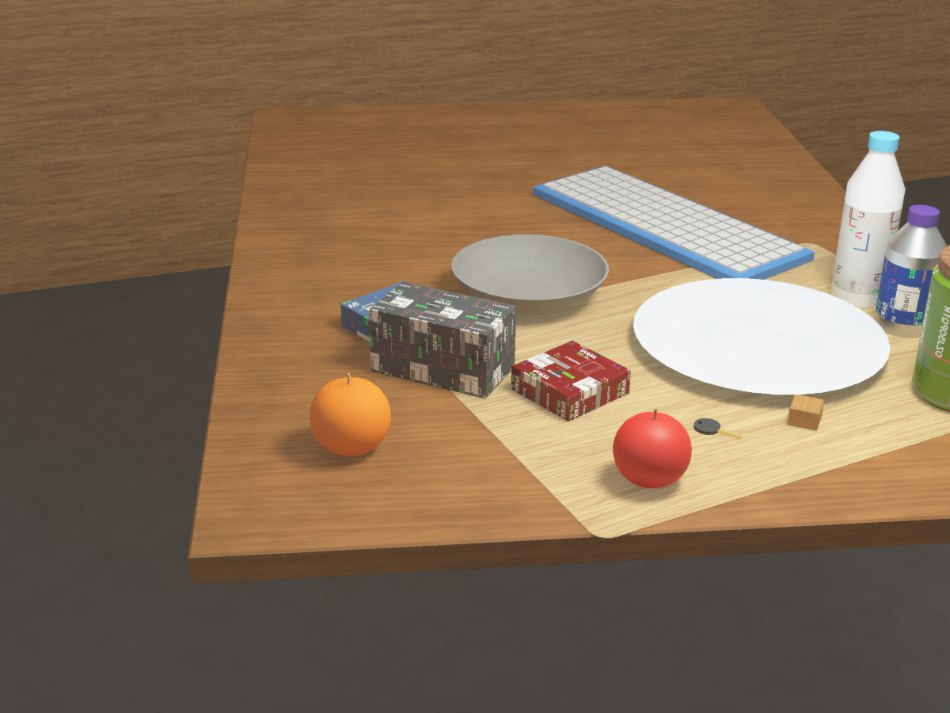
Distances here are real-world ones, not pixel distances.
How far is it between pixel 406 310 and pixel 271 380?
0.494ft

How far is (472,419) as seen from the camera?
1233 millimetres

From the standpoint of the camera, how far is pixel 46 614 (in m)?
2.274

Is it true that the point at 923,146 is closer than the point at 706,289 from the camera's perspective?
No

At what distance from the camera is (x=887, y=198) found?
1390 mm

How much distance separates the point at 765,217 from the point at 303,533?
85.3 centimetres

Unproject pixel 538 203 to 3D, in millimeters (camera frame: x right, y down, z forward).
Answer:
(83, -199, 1711)

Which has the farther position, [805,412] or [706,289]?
[706,289]

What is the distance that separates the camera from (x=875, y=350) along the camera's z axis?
1329mm

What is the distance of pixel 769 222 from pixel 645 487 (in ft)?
2.127

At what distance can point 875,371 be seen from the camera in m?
1.285

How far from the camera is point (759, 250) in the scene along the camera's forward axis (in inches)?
60.64

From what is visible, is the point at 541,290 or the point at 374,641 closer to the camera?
the point at 541,290

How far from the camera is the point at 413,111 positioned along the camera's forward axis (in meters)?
2.039

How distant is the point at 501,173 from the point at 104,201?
6.039 ft

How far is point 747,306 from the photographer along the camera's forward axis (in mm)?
1434

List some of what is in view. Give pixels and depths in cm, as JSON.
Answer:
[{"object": "plate", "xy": [761, 336], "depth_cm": 137.8}]

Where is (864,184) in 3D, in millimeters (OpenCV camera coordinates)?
(412, -182, 1396)
